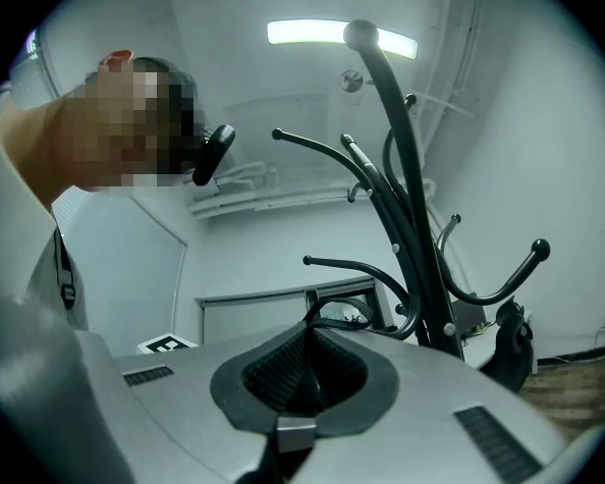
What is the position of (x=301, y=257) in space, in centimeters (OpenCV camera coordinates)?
(-0.6, 18.2, 181.3)

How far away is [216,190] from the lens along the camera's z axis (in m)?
1.94

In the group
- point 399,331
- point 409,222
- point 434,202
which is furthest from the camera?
point 434,202

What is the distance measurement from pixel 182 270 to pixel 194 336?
810 millimetres

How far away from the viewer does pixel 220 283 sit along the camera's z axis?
68.04 inches

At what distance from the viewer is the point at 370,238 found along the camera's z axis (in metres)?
1.85

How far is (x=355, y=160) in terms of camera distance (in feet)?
0.88

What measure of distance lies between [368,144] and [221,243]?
104.19 inches

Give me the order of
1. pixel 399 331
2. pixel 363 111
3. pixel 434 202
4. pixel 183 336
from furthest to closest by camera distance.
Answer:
pixel 434 202
pixel 363 111
pixel 183 336
pixel 399 331

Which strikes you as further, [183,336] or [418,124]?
[418,124]

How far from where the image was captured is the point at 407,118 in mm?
73

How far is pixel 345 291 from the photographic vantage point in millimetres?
1756

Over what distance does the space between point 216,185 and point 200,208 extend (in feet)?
1.25

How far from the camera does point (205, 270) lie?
182.8 centimetres

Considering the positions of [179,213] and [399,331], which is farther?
[179,213]

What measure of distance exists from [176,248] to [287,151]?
193.4 centimetres

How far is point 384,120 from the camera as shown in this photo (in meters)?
1.75

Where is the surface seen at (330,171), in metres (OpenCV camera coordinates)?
(0.450, -1.147, 2.352)

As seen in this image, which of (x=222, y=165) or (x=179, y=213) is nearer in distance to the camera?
(x=179, y=213)

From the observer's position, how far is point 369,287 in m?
1.74

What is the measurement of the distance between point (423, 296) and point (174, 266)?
2120 millimetres

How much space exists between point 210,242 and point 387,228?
2.36 metres

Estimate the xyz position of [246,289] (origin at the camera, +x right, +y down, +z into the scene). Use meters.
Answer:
(-0.640, 0.549, 1.675)
